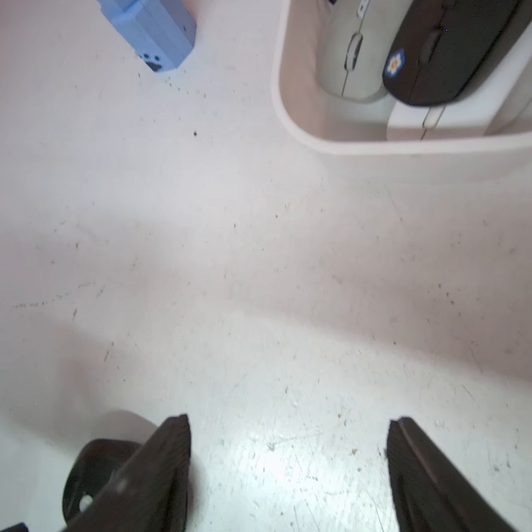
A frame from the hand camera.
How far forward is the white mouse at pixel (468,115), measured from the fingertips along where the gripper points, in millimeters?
128 mm.

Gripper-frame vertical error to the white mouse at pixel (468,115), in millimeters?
Up 83 mm.

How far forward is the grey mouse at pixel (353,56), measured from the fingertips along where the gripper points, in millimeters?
179 mm.

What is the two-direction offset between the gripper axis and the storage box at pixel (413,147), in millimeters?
Right 56 mm and up 71 mm.

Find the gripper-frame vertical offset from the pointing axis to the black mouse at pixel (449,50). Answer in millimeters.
Up 113 mm.

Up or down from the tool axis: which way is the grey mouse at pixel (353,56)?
Up.

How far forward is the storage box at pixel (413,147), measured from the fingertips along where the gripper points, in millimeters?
92 mm.

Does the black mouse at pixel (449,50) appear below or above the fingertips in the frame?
Above.

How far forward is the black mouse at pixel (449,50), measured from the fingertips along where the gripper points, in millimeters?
128 mm.

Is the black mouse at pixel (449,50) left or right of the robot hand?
Right.

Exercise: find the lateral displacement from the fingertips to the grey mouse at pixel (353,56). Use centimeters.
Right 3.8 cm.

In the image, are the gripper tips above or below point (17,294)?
Below.

